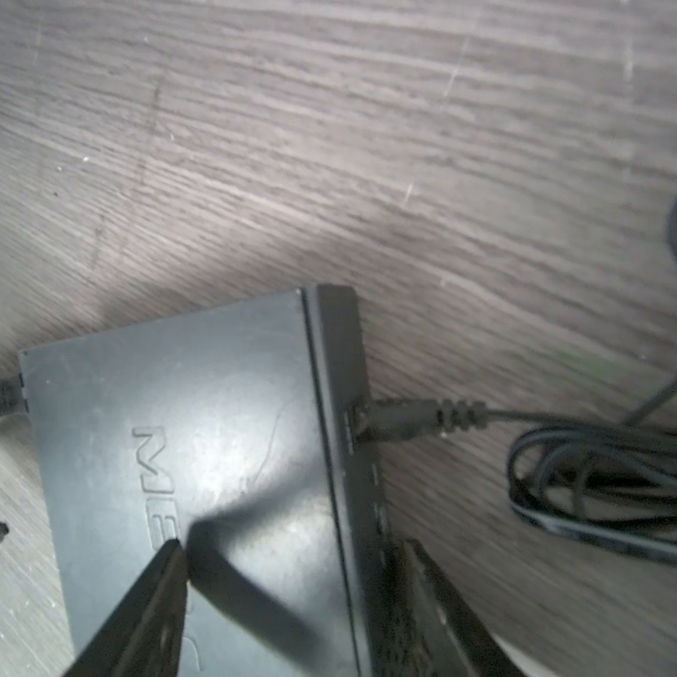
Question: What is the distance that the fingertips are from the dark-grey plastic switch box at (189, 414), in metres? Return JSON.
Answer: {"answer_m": 0.043}

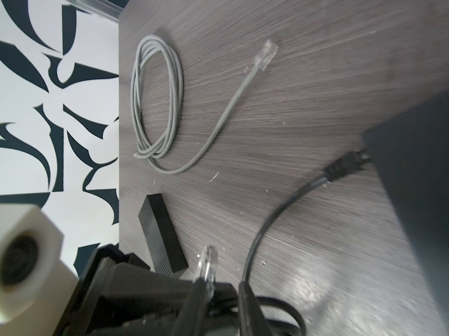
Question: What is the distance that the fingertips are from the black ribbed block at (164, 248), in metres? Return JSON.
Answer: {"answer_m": 0.246}

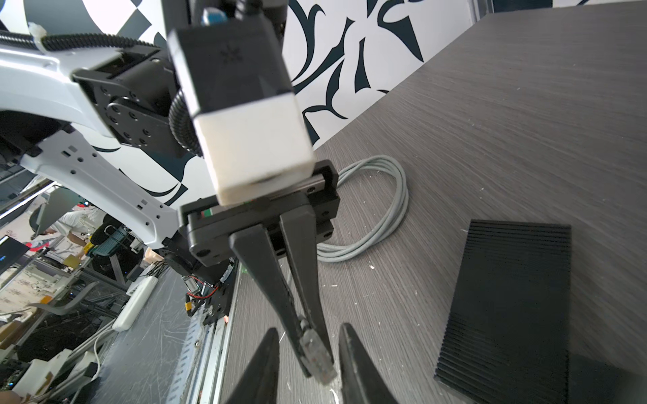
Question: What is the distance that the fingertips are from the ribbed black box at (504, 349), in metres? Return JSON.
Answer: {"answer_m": 0.154}

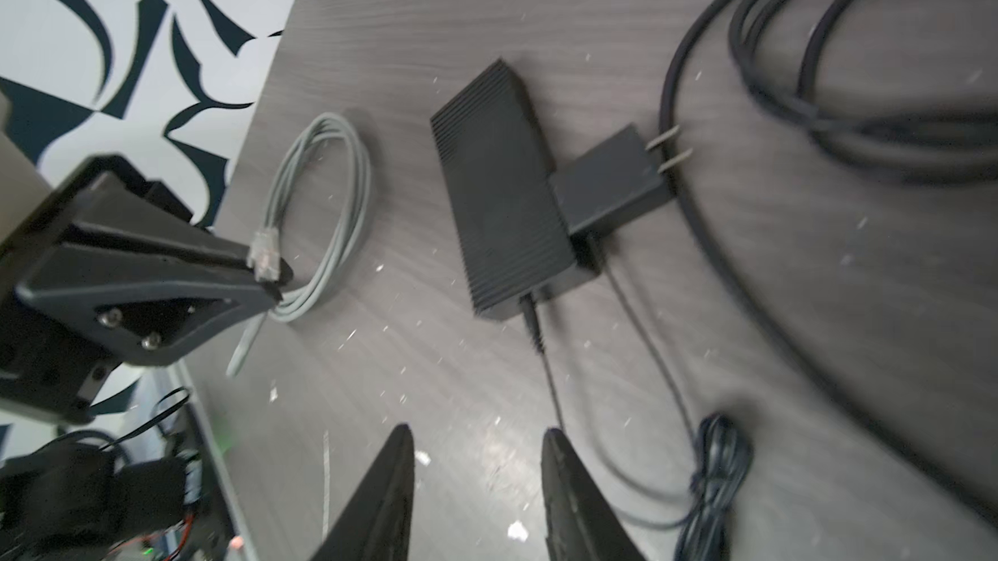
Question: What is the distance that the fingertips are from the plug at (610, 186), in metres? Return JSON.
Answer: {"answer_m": 0.128}

